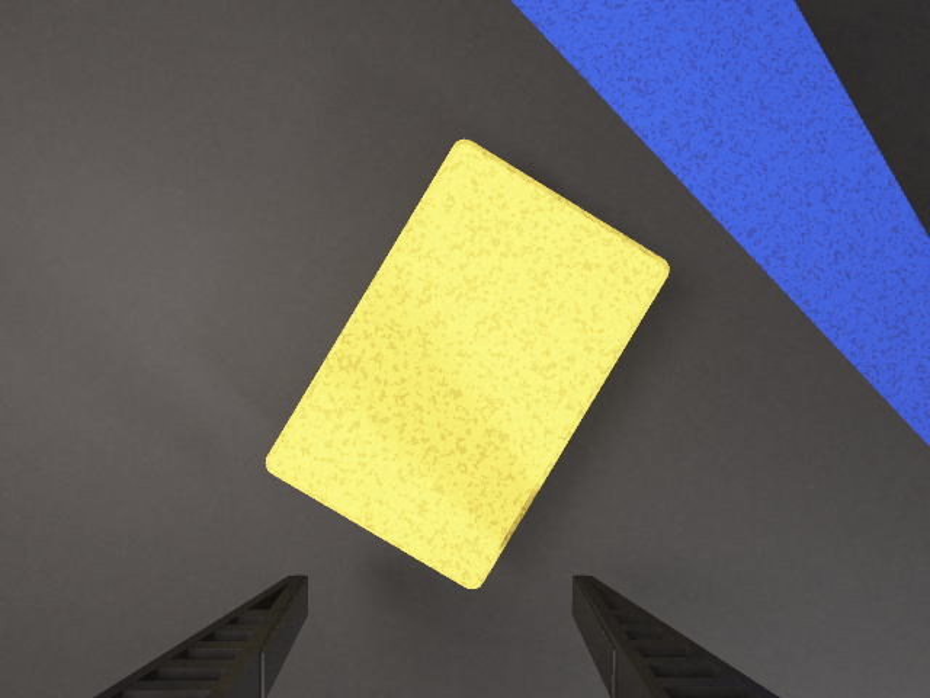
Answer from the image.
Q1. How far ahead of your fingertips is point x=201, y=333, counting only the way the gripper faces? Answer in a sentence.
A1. For the fingertips to be even with point x=201, y=333, the arm must advance 3.3 cm.

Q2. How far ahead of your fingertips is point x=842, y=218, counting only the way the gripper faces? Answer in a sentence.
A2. For the fingertips to be even with point x=842, y=218, the arm must advance 3.2 cm.

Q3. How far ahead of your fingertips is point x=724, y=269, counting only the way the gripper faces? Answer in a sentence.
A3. For the fingertips to be even with point x=724, y=269, the arm must advance 3.1 cm.

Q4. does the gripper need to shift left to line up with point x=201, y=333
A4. yep

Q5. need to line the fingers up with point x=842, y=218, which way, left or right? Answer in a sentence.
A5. Horizontally, point x=842, y=218 is offset from the gripper to the right.

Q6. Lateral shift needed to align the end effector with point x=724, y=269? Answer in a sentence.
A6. The lateral move that lines the hand up with point x=724, y=269 is 9.4 cm to the right.

